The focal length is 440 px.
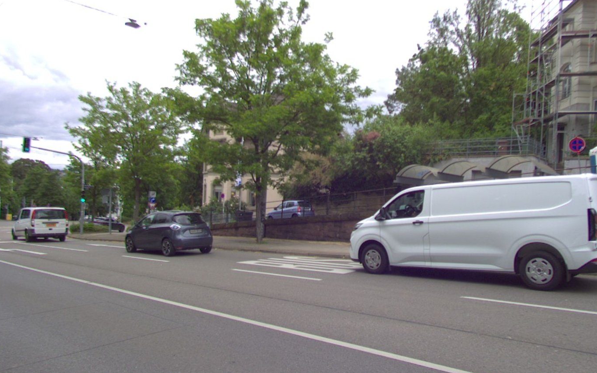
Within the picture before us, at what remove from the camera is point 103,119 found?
25.5m

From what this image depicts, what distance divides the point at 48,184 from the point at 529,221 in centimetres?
8894

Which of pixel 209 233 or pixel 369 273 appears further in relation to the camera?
pixel 209 233

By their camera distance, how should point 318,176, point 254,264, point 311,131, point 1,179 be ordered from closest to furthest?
point 254,264
point 311,131
point 318,176
point 1,179

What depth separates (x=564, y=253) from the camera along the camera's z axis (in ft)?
23.2

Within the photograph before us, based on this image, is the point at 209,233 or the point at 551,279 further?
the point at 209,233

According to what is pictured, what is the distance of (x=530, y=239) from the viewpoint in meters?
7.45

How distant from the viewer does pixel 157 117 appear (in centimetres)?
2524

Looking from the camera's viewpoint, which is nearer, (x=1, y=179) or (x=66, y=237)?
(x=66, y=237)

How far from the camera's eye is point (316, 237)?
19.7 m

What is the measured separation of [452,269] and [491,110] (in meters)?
25.1

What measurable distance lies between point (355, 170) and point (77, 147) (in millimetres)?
25014

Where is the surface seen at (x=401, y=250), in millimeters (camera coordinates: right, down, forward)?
(2284, 1369, 9569)

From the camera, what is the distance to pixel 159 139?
2449 centimetres

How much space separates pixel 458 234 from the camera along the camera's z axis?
8344 mm

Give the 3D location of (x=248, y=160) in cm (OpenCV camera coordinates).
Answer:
(-220, -112, 1971)

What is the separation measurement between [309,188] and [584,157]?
669 inches

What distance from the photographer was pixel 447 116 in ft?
108

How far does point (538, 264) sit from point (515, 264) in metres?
0.38

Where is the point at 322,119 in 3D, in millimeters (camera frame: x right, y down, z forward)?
(953, -2580, 17483)

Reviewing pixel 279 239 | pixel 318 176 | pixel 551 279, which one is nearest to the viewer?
pixel 551 279

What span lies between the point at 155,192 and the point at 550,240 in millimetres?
45262

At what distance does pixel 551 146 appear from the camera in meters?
26.2
